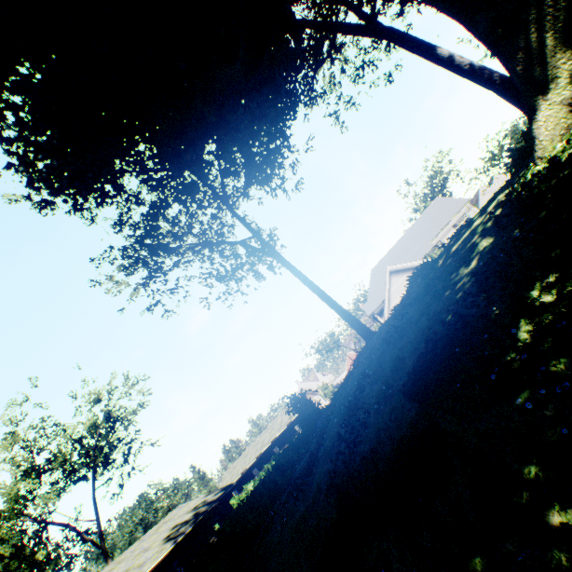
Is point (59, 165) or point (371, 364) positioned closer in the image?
point (371, 364)

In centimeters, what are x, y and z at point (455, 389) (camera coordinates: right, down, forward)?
(285, 176, 497)

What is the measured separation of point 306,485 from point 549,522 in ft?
26.6

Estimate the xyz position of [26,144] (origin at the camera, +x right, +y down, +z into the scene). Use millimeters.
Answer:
(-11530, -6259, 13492)

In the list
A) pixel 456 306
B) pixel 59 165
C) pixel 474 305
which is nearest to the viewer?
pixel 474 305

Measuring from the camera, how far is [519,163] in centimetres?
916

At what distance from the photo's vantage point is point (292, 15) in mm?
15815

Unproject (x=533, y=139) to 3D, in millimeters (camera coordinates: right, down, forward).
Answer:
(5513, -3257, 6598)

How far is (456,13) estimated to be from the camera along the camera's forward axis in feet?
24.4

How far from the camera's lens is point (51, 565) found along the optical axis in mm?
29846

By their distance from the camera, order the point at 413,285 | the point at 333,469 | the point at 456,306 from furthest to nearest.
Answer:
the point at 413,285, the point at 333,469, the point at 456,306

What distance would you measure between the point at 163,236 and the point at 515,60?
57.4 feet

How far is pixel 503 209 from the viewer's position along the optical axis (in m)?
6.87

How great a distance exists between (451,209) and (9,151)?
47.0 meters

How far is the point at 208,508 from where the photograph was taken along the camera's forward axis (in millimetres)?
23474

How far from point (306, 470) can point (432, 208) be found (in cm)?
4673

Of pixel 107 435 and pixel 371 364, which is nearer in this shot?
pixel 371 364

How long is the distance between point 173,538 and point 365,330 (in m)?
19.5

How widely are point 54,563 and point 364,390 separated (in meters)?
41.2

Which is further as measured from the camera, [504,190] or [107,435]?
[107,435]

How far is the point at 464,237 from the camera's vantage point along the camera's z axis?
8.29 m

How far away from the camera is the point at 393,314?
1129 centimetres

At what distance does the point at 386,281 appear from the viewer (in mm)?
33699
